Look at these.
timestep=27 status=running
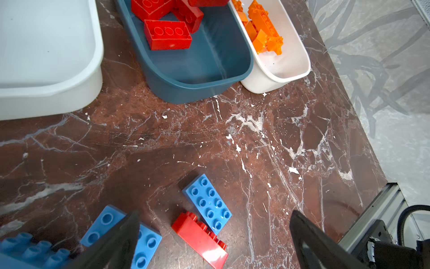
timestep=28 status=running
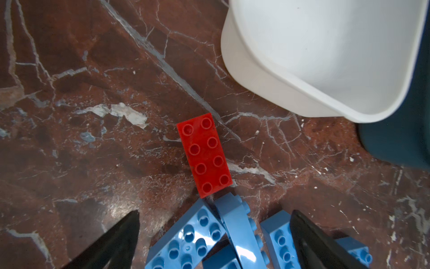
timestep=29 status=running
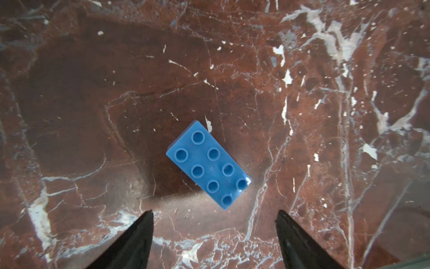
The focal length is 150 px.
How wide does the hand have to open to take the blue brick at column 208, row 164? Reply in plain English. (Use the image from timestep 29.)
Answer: I'd estimate 3.1 cm.
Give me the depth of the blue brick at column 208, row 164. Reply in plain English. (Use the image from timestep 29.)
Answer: Approximately 11.2 cm.
